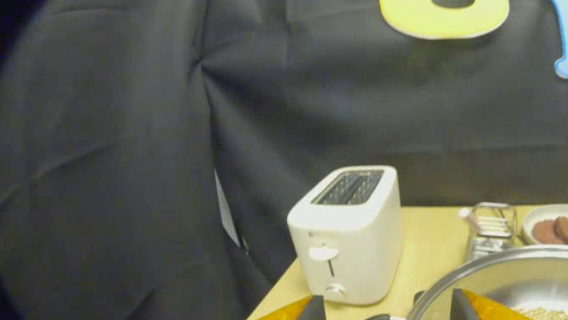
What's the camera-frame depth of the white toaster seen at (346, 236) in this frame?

0.321 m

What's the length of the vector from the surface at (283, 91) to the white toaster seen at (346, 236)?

0.477 m

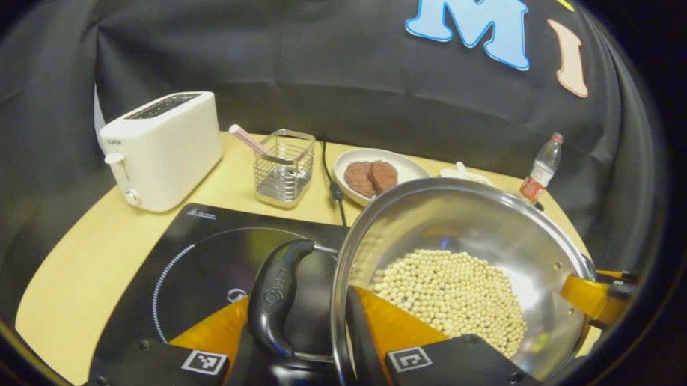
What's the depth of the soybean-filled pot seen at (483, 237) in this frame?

0.244 m

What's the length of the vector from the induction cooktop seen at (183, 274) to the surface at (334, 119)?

0.511 m

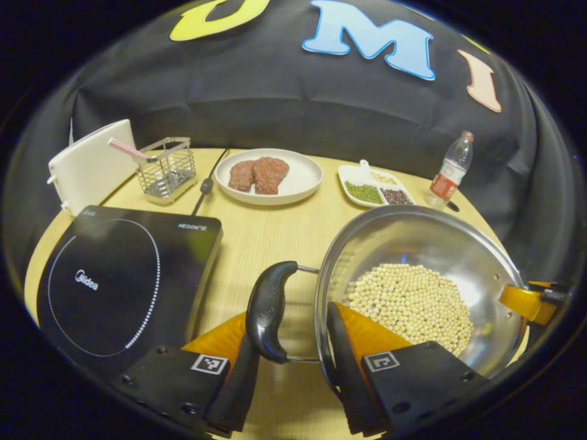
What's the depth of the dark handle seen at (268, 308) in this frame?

0.101 m

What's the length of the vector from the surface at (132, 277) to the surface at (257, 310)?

0.142 m

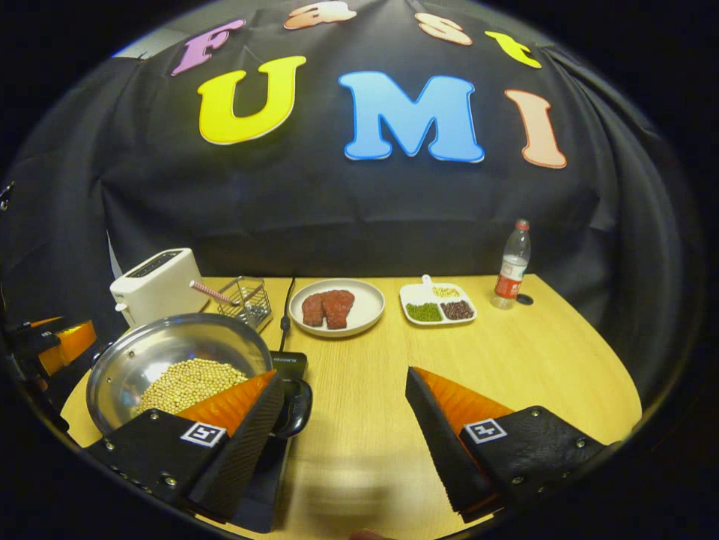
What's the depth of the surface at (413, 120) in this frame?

0.463 m

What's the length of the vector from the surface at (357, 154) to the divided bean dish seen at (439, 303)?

0.431 m

